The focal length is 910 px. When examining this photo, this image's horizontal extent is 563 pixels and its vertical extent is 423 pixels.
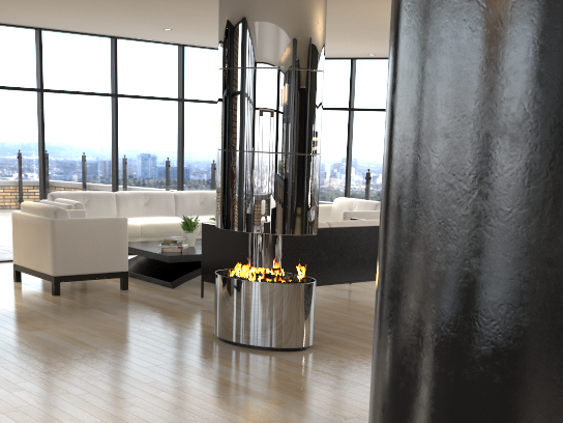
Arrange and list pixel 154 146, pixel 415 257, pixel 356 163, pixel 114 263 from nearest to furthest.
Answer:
pixel 415 257 < pixel 114 263 < pixel 154 146 < pixel 356 163

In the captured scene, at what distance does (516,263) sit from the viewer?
1.82m

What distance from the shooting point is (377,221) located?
377 inches

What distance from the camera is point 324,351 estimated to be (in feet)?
22.9

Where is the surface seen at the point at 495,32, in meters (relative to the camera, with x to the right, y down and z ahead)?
(0.41, -0.34, 1.82)

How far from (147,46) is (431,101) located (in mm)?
10721

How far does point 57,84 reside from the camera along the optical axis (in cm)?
1155

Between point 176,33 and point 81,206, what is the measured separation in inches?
92.0

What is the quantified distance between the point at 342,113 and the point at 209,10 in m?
4.79

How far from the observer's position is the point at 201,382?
5981mm

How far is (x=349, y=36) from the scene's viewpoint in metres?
10.7

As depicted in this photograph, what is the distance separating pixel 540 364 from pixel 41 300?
24.7 feet

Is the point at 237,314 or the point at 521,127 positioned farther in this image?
the point at 237,314

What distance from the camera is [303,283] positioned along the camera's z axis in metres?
6.91

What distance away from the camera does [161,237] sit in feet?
37.7

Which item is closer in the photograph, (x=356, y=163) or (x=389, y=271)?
(x=389, y=271)

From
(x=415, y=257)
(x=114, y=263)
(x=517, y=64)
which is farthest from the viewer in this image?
(x=114, y=263)

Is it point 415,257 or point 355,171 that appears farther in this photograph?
point 355,171

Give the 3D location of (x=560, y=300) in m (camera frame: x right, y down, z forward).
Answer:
(0.56, 0.17, 1.79)

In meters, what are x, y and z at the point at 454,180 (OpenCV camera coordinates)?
(0.35, -0.06, 1.87)

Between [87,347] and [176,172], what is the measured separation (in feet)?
19.7

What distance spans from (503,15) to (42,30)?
10.3 metres

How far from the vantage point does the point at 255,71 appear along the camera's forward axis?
682 centimetres
